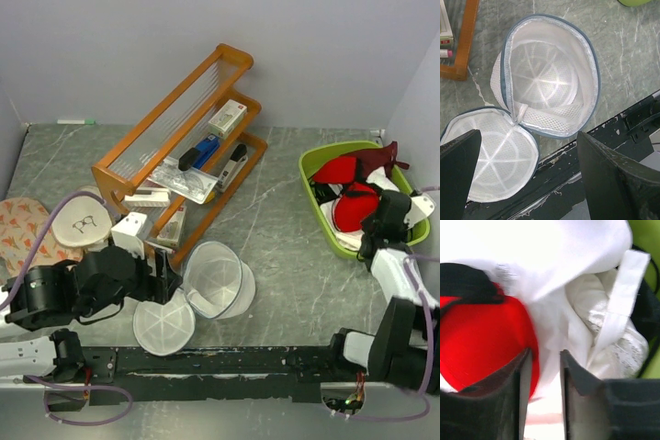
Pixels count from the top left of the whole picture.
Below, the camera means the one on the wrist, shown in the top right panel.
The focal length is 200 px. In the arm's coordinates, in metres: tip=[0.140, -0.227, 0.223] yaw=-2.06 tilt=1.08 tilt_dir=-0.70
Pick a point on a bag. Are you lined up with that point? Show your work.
Bag: pixel (501, 172)
Where the gripper would land, going straight down: (492, 137)
Error right in the image ~ 0.018 m
Error up in the image ~ -0.055 m
Image right, in the arm's axes = (cos(yaw), sin(yaw)) = (cos(-2.06), sin(-2.06)) = (-0.470, -0.883)
Image up, in the arm's axes = (-sin(yaw), cos(yaw)) = (0.883, -0.470)
Move = error right * image right + error up * image up = 0.018 * (-0.470, -0.883) + (-0.055) * (0.883, -0.470) = (-0.057, 0.010) m
New position = tip + move = (0.140, -0.227) + (-0.057, 0.010) = (0.083, -0.217) m
Distance to move = sqrt((-0.057)**2 + 0.010**2) = 0.058 m
Lined up (within 0.02 m)? 0.058 >= 0.02, so no
